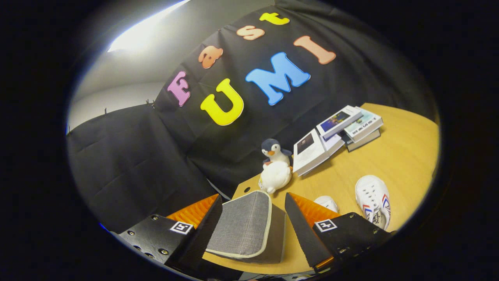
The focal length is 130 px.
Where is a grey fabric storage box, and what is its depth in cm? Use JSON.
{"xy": [257, 216], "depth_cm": 26.9}
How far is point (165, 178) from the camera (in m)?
0.788
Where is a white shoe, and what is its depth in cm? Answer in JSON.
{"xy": [324, 200], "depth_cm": 29.5}
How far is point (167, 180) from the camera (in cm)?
79.5
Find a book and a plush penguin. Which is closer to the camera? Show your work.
Book: pixel (330, 127), depth ≈ 54.1 cm
Plush penguin: pixel (278, 154), depth ≈ 65.8 cm
Comparison: 54.1 < 65.8
Closer to the camera: book
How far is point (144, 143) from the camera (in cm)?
77.1
